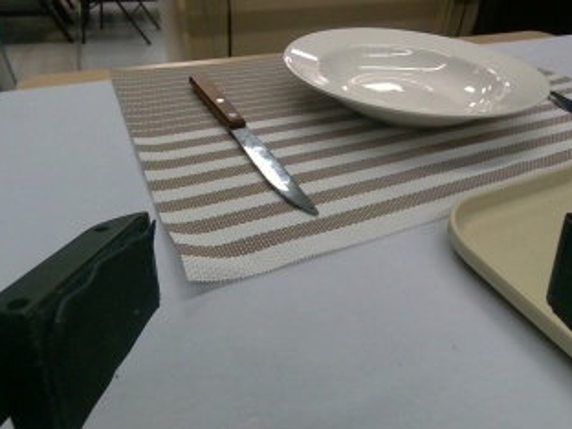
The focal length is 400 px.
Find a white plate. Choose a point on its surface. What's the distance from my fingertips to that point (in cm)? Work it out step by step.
Where the fingertips would meet: at (345, 227), depth ~ 11.2 cm
White plate: at (402, 74), depth ~ 38.6 cm
Ahead = object depth - fingertip depth = 38.6 - 11.2 = 27.4 cm
Right of the fingertips ~ 8.0 cm
Down from the fingertips ~ -14.4 cm
Total distance = sqrt(ahead**2 + right**2 + down**2) = sqrt(27.4**2 + 8.0**2 + (-14.4)**2) = 32.0 cm
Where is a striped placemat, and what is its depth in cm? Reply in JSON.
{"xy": [362, 184], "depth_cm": 24.5}
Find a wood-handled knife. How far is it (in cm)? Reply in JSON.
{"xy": [253, 143], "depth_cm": 26.9}
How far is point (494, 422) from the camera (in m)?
0.136
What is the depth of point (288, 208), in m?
0.221
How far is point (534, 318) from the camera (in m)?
0.159
